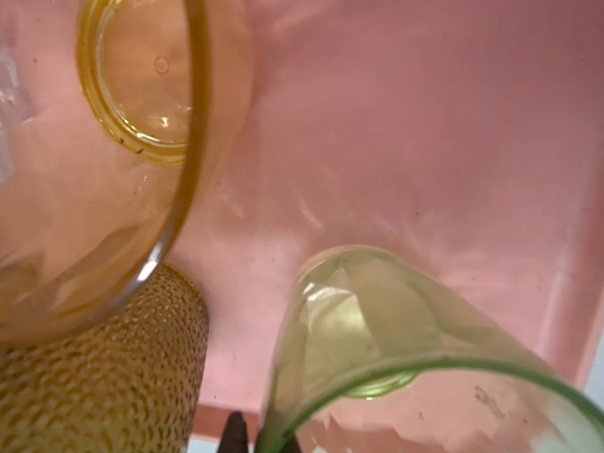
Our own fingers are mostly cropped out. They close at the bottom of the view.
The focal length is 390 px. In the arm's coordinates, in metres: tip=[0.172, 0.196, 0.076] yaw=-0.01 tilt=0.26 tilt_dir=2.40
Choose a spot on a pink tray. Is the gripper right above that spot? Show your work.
Pink tray: at (474, 1)
Going straight down, the gripper lands at: (289, 293)
Error right in the picture ~ 0.053 m
Error up in the picture ~ 0.099 m
Picture right, in the arm's axes = (cos(yaw), sin(yaw)) = (cos(-0.01), sin(-0.01)) = (1.000, -0.010)
Picture up, in the arm's axes = (-sin(yaw), cos(yaw)) = (0.010, 1.000)
Move = error right * picture right + error up * picture up = 0.053 * (1.000, -0.010) + 0.099 * (0.010, 1.000) = (0.054, 0.098) m
New position = tip + move = (0.172, 0.196) + (0.054, 0.098) = (0.226, 0.294) m
Length of the move = sqrt(0.054**2 + 0.098**2) = 0.112 m
Lined up (within 0.02 m)? 0.112 >= 0.02, so no
